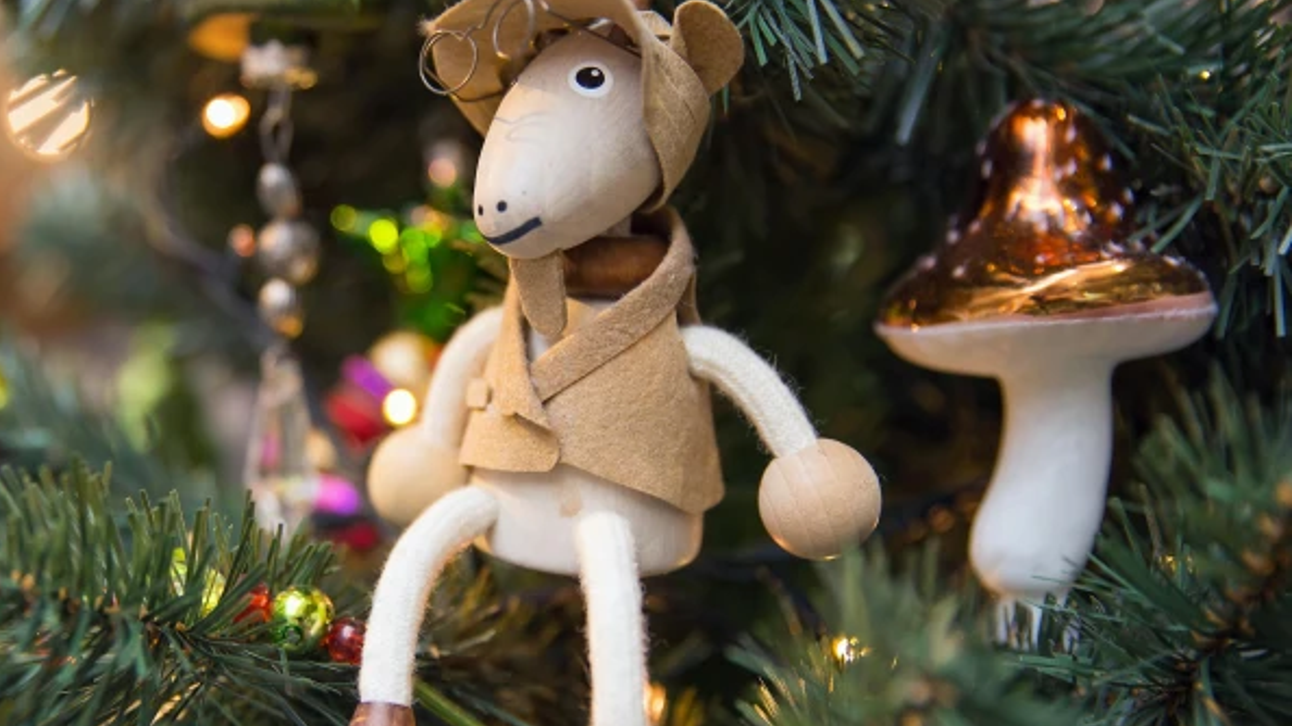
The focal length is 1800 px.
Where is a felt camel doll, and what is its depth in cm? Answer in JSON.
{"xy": [579, 379], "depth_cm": 27.4}
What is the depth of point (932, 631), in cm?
21.4
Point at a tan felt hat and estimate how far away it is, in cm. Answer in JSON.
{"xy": [586, 5], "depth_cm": 26.3}
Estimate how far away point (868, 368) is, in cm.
34.9
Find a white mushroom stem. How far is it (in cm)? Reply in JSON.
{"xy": [1049, 424], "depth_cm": 28.6}
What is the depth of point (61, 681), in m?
0.261
